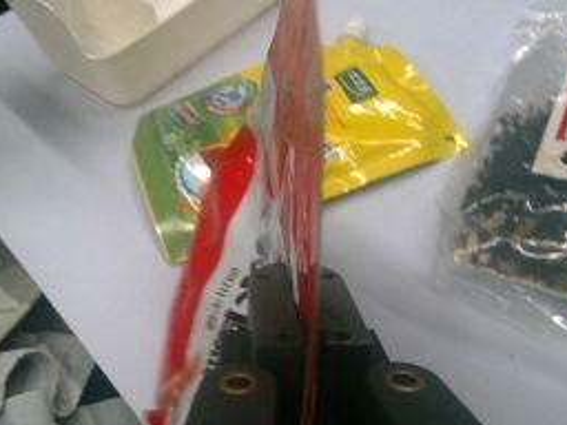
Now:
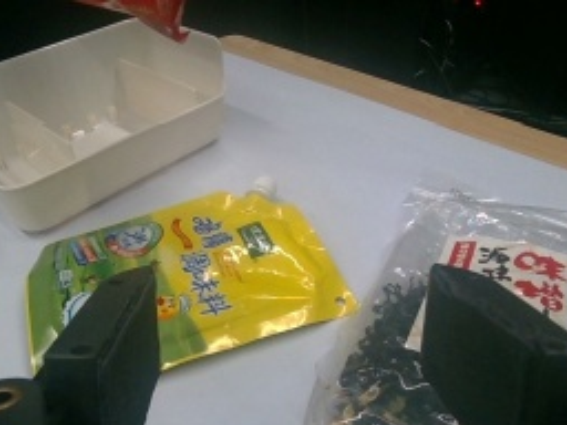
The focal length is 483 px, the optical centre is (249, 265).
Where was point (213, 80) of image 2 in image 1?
out of view
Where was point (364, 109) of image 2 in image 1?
out of view
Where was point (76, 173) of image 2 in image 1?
[161, 37]
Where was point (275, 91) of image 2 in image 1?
out of view
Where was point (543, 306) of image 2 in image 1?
out of view
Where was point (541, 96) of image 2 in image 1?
out of view
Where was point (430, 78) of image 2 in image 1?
out of view
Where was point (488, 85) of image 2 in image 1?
out of view
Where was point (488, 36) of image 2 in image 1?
out of view
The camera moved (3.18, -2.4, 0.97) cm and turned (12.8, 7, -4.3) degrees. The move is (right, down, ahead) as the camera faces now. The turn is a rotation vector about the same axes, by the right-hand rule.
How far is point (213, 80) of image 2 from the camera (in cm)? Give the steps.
Same point in image 1: out of view, so can't triangulate
Estimated depth ≈ 46.4 cm
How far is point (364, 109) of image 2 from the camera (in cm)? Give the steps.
Same point in image 1: out of view, so can't triangulate
Estimated depth ≈ 51.4 cm
